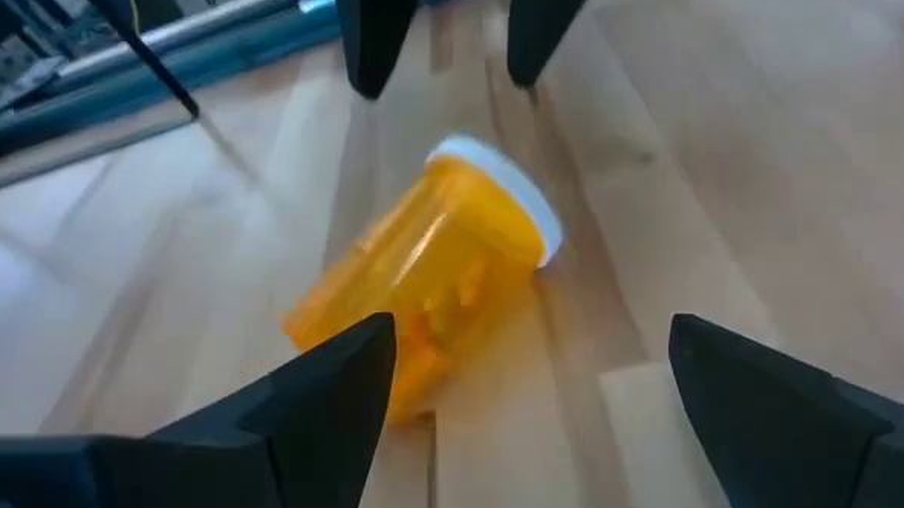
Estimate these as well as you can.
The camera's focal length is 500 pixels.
[request] How much more must the gripper move forward for its fingers to be level with the white cap located at 507,187?
[reply] The white cap located at 507,187: 2.7 centimeters.
[request] how much do we translate the arm in the plane at right angles to the fingers to target the white cap located at 507,187
[reply] Approximately 0.6 centimeters to the left and 2.7 centimeters up.
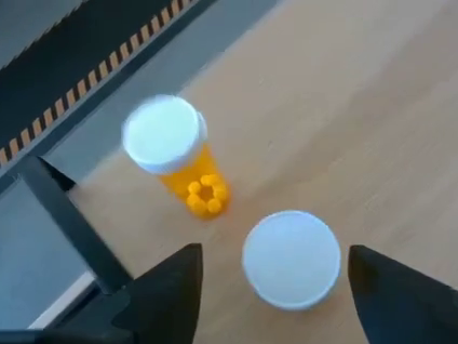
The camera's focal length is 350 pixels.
[request] How much more must the gripper move forward for its fingers to be level with the orange bottle located at 175,151?
[reply] The orange bottle located at 175,151: 1.0 centimeters.
[request] how much do we translate the arm in the plane at right angles to the fingers to target the orange bottle located at 175,151
[reply] Approximately 3.1 centimeters to the left and 3.2 centimeters up.
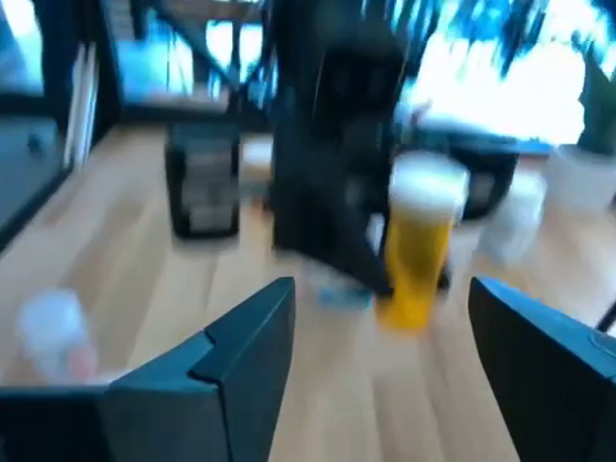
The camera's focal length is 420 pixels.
[request] How much more must the gripper move forward for its fingers to be level with the orange bottle?
[reply] The orange bottle: 3.3 centimeters.
[request] how much do we translate the arm in the plane at right angles to the fingers to target the orange bottle
[reply] Approximately 0.9 centimeters to the right and 0.4 centimeters up.
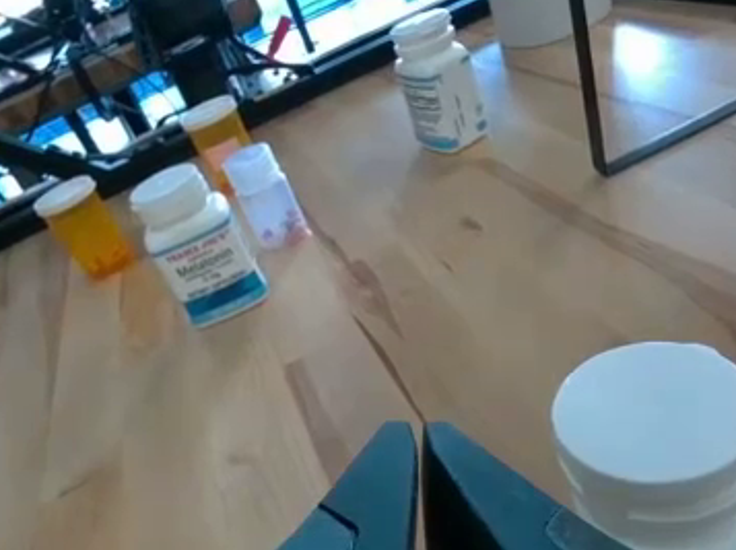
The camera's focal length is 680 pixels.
[request] How much more must the gripper move forward for its fingers to be level with the white bottle?
[reply] The white bottle: 0.7 centimeters.
[request] how much do we translate the arm in the plane at right angles to the fingers to target the white bottle
[reply] Approximately 4.1 centimeters to the right and 0.5 centimeters down.
